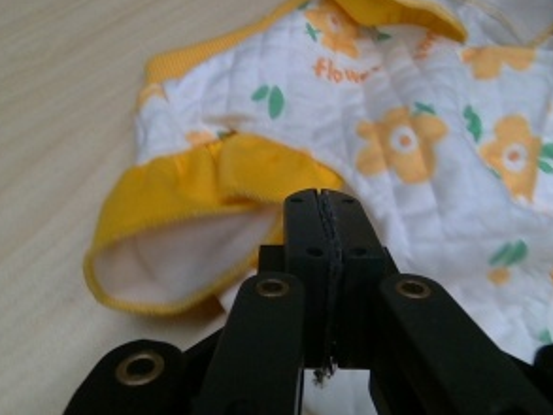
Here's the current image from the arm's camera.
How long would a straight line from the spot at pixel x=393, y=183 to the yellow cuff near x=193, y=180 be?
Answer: 6.7 centimeters
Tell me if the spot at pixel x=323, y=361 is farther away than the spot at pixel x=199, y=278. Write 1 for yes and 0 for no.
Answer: 0
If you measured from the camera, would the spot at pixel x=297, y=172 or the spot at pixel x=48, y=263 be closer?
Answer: The spot at pixel x=297, y=172
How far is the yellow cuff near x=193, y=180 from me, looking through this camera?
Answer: 14.0 centimeters
